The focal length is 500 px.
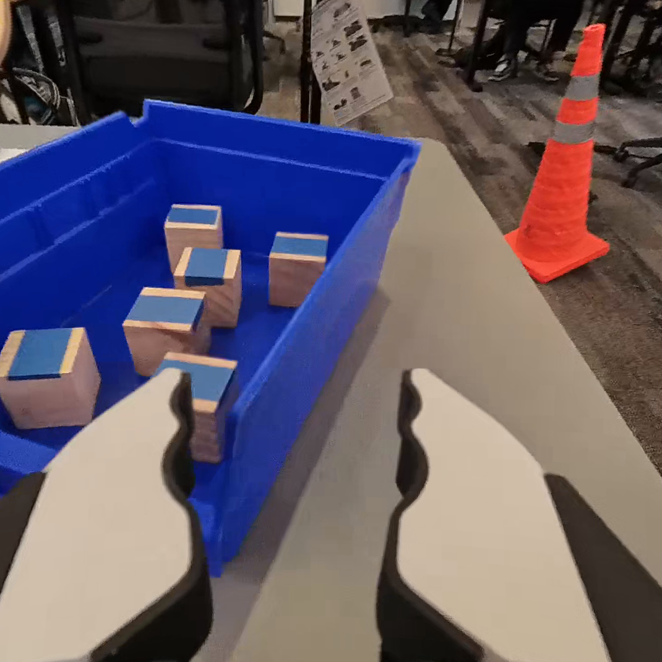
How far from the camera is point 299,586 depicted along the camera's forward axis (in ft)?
0.66

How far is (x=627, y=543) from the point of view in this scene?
9.18 inches

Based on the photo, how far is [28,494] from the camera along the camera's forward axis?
7.8 centimetres

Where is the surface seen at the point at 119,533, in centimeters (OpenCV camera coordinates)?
(-3.3, 3.2, 7.2)

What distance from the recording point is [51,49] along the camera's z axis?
239.6 cm

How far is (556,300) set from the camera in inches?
70.73

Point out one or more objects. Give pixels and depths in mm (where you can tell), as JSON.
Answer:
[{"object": "cube", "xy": [202, 394]}, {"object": "bin", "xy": [285, 176], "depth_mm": 390}, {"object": "orange cone", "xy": [562, 176], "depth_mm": 1759}]

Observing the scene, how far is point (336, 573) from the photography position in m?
0.21

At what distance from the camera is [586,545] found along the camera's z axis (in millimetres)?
75

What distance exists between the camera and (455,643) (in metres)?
0.06

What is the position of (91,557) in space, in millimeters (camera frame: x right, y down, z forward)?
(-36, 34, 67)
